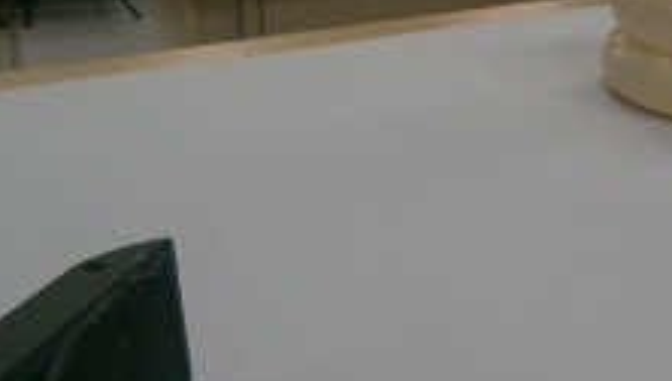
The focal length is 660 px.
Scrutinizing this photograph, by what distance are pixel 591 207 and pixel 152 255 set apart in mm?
215

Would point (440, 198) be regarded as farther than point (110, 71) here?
No

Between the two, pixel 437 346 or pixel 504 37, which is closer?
pixel 437 346

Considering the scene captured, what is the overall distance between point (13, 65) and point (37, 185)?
261.3 centimetres

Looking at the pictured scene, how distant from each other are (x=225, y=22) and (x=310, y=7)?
20.2cm

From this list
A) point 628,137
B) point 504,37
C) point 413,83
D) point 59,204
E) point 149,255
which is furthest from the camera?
point 504,37

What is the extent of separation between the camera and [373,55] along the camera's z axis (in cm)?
43.7

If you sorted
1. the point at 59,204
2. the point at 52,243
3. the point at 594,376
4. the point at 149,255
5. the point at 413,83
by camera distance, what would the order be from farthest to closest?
the point at 413,83, the point at 59,204, the point at 52,243, the point at 594,376, the point at 149,255

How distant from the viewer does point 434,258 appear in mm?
234

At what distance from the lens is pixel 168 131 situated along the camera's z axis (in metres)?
0.34

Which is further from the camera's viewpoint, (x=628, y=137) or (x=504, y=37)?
(x=504, y=37)

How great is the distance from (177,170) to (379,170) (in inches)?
3.53

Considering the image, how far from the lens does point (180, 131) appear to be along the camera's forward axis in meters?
0.34

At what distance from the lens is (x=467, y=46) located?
1.470 feet

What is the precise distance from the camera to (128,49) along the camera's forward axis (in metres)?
2.75

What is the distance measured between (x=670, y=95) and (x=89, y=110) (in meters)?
0.30

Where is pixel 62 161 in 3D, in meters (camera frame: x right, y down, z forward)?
(-0.121, -0.012, 0.319)

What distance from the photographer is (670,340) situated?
18.7cm

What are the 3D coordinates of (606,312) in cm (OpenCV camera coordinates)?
(8.8, 4.0, 20.1)

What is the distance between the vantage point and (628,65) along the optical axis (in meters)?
0.34

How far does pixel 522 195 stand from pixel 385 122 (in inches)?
3.82

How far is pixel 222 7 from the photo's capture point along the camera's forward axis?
1588mm

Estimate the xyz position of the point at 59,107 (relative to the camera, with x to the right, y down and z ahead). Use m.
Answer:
(-0.144, -0.043, 0.378)
